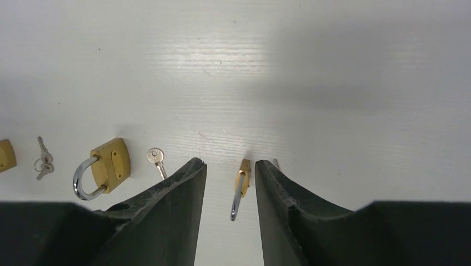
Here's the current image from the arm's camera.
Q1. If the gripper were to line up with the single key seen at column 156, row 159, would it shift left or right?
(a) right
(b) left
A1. b

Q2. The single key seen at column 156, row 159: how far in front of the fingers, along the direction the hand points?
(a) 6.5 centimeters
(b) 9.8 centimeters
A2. a

